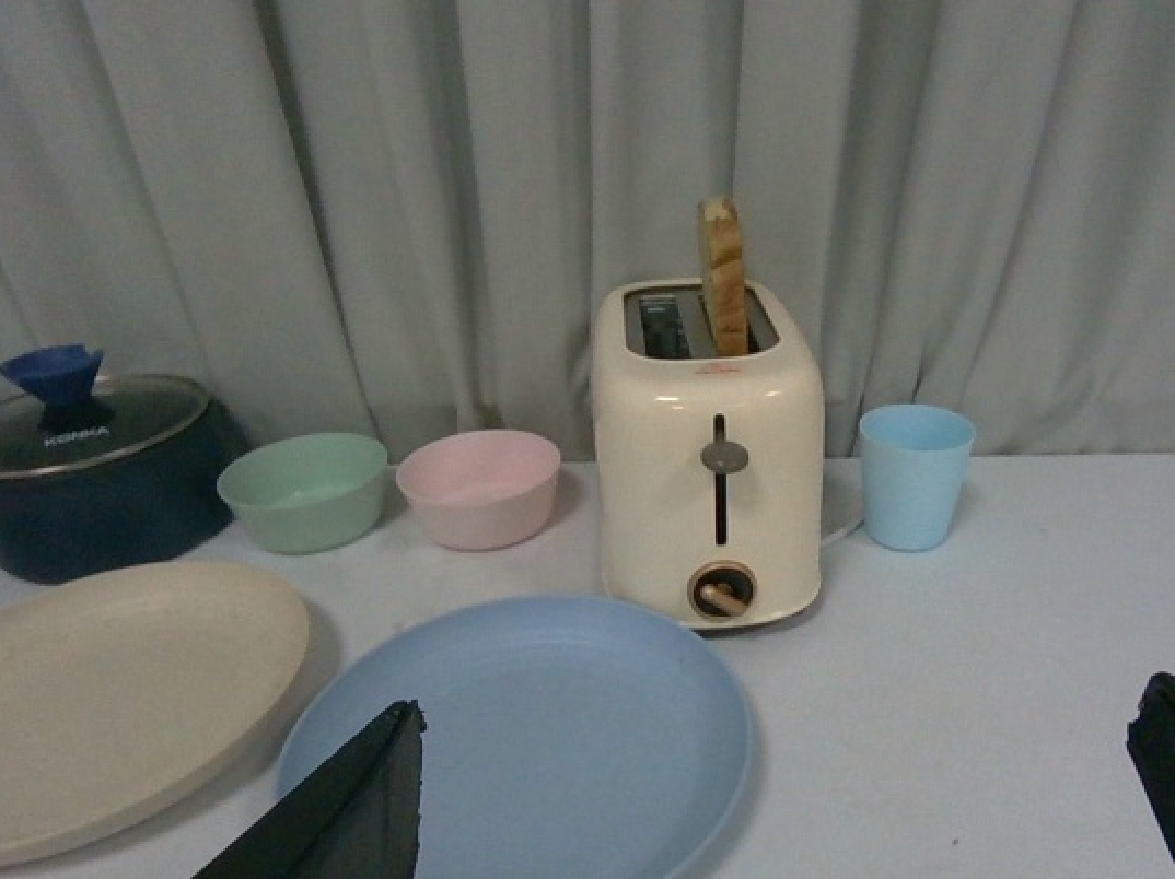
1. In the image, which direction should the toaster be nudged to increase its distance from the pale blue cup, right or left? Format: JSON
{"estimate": "left"}
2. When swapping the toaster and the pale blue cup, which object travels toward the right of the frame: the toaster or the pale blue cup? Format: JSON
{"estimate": "the toaster"}
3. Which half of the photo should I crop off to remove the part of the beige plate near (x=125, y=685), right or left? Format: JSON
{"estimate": "left"}
